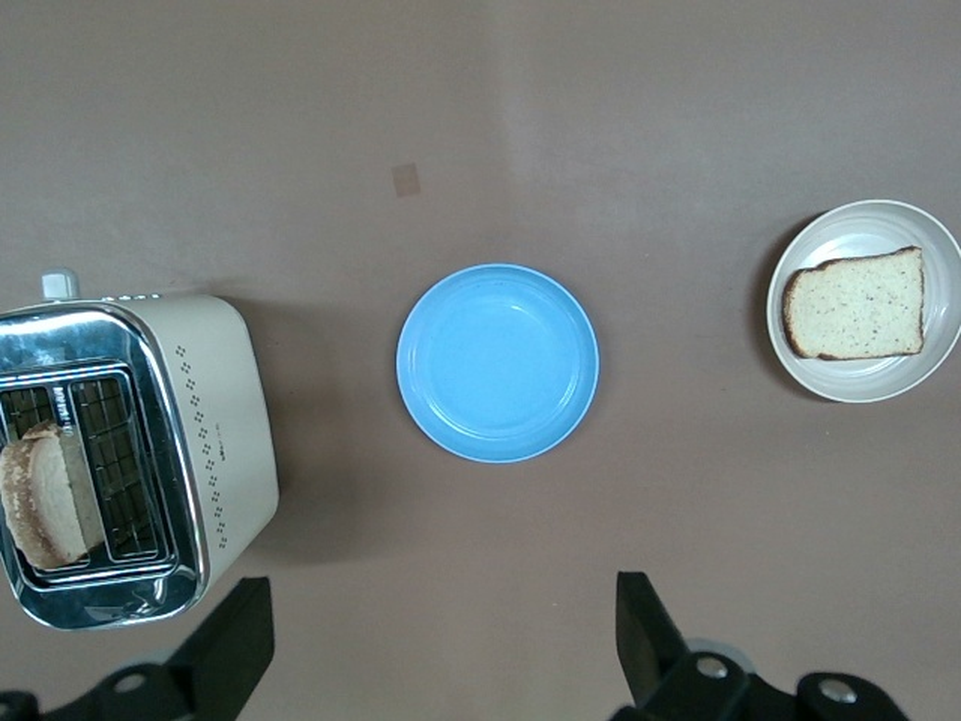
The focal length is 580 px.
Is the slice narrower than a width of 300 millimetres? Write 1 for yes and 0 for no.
1
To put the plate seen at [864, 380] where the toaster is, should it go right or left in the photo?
left
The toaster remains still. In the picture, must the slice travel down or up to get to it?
down
